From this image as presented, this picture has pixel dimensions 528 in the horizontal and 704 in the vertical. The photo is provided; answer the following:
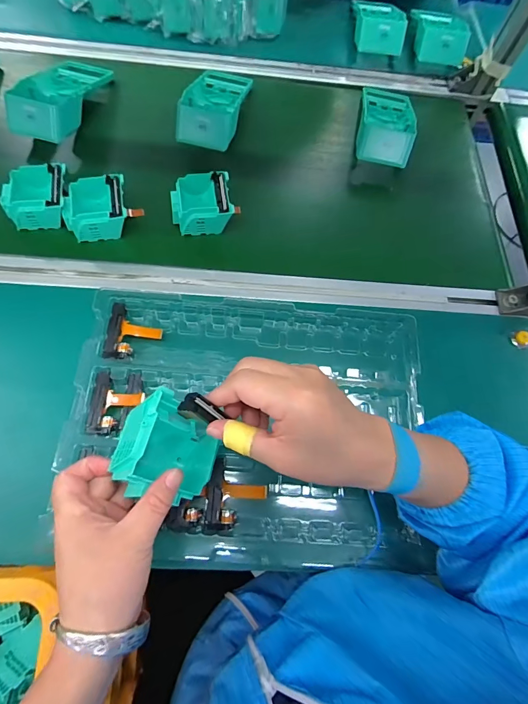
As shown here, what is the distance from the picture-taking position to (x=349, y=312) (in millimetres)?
433

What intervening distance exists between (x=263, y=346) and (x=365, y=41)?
24.46 inches

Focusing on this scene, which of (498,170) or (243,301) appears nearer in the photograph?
(243,301)

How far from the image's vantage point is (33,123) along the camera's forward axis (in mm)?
501

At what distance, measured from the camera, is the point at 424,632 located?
0.781ft

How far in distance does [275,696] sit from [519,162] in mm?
873

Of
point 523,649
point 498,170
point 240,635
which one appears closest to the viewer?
point 523,649

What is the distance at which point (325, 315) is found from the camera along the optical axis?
1.399ft

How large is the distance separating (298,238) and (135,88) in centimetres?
57.0

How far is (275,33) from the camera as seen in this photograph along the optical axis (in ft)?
2.26

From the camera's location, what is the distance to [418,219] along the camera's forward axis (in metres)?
0.78

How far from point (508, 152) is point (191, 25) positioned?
64.3cm

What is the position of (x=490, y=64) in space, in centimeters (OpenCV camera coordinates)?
(39.9, -50.7, 62.6)

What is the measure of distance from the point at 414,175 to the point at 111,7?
2.193 feet

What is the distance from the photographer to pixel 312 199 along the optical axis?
1.00 metres

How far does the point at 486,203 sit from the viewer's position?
60.9cm

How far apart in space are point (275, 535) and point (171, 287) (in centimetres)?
31.2

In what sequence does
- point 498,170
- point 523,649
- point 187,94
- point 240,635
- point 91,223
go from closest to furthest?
point 523,649
point 240,635
point 91,223
point 187,94
point 498,170

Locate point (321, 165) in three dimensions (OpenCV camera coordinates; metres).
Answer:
(0.152, -0.493, 0.940)

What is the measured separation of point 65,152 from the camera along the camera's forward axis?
54.2cm

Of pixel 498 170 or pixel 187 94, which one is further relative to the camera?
pixel 498 170

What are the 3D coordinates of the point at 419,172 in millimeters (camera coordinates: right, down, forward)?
(337, -389, 769)

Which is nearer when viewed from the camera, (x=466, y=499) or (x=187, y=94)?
(x=466, y=499)
